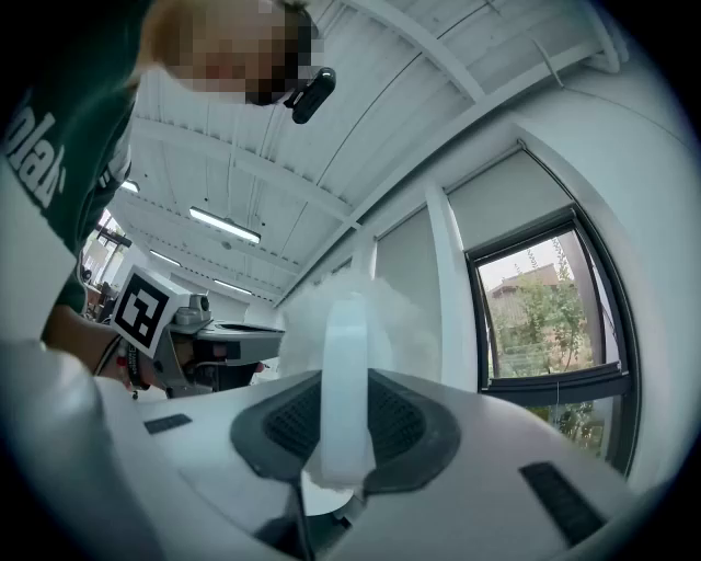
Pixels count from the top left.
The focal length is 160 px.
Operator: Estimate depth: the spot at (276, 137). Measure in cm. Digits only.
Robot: 112
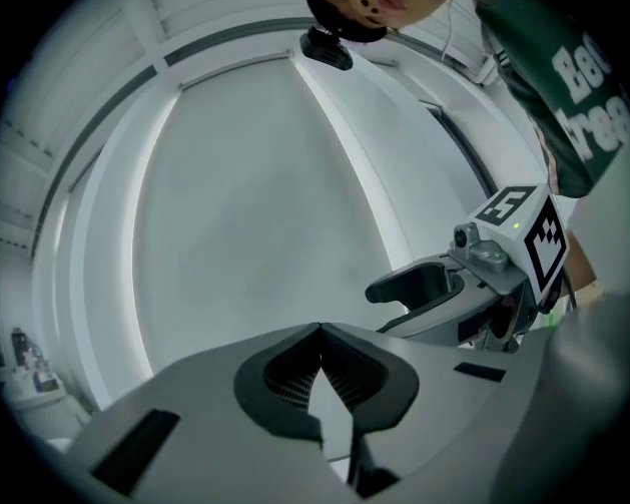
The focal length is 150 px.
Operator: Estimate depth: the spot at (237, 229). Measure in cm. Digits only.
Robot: 34
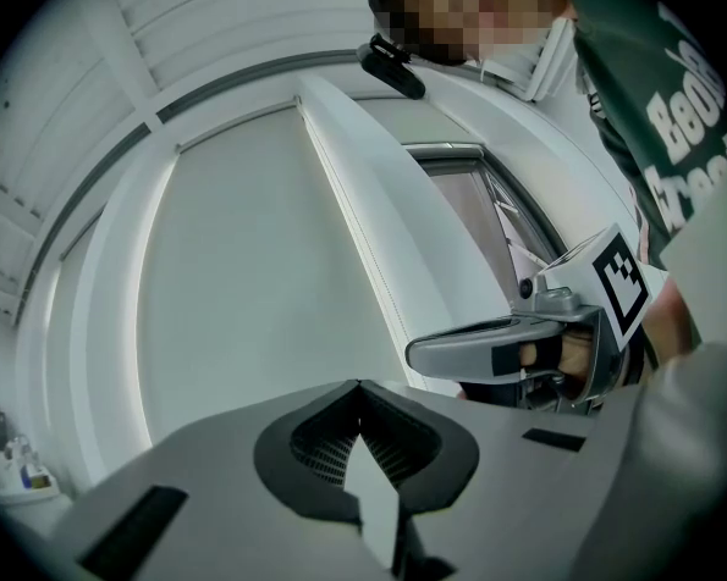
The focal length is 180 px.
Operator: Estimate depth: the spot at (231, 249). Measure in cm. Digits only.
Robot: 43
